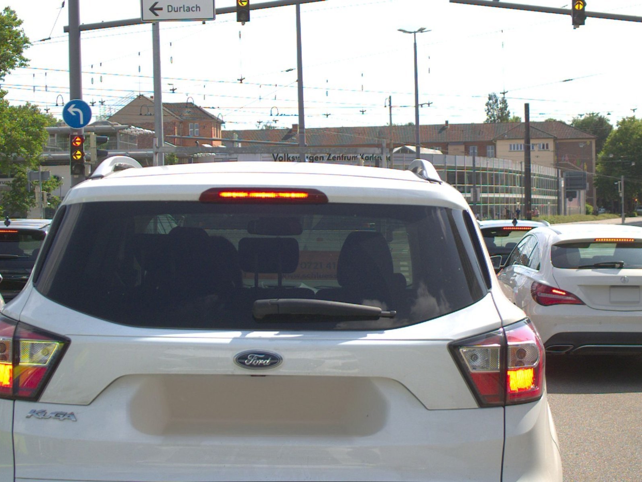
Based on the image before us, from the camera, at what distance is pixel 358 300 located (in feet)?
11.9

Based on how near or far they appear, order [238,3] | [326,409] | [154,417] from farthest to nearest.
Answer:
1. [238,3]
2. [326,409]
3. [154,417]

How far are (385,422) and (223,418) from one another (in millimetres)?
437

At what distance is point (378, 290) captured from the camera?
12.0ft

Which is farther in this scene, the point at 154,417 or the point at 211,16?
the point at 211,16

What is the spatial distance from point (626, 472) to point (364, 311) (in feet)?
17.1

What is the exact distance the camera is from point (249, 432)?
3.60 meters

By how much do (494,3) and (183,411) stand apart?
25500mm

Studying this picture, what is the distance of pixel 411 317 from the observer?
3.67m

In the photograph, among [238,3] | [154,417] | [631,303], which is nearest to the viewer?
[154,417]

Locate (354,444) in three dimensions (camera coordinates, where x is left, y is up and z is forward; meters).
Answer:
(-0.09, -0.53, 3.64)

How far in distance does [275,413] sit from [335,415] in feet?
0.52

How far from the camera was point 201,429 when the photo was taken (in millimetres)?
3700

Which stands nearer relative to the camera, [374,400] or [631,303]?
[374,400]

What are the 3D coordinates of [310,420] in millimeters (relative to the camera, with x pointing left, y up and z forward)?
(27, -474, 3658)

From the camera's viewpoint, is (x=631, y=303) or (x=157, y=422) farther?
(x=631, y=303)

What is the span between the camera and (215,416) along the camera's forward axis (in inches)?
142

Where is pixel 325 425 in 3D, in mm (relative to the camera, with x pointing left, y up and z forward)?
(-11, -487, 3643)

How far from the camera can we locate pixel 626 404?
11.3 meters

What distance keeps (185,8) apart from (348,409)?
81.3 feet

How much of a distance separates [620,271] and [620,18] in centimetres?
1703

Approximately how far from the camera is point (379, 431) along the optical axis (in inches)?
144

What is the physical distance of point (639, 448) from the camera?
30.2 ft
